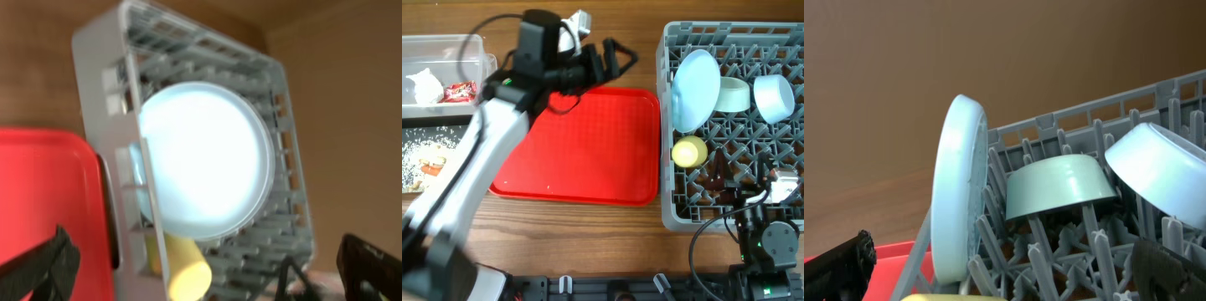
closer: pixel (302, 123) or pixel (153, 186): Pixel (153, 186)
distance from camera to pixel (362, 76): 72.4 centimetres
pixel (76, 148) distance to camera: 33.1 centimetres
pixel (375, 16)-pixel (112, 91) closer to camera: Pixel (112, 91)
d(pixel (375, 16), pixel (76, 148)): 78.3 centimetres
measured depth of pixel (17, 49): 30.5 centimetres
